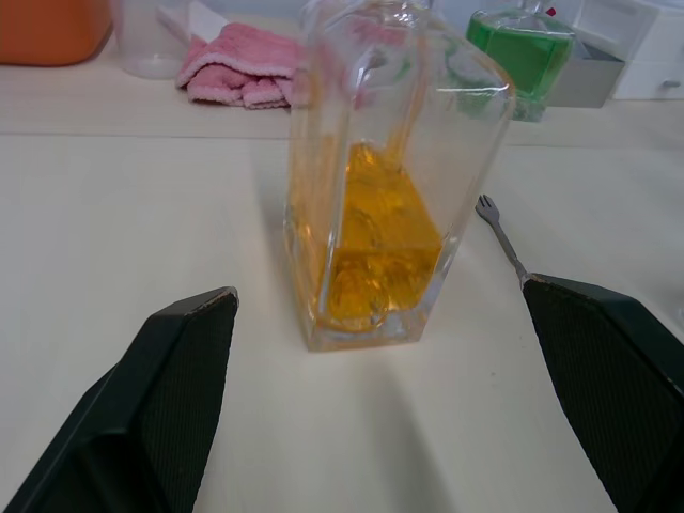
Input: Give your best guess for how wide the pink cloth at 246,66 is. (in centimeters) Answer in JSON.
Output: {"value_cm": 9.8}
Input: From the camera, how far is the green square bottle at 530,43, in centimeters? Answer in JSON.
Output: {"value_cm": 39.4}
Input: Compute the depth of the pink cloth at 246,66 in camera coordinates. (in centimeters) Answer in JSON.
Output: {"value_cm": 36.1}
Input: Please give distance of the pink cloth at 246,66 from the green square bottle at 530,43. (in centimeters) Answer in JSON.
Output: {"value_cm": 26.3}
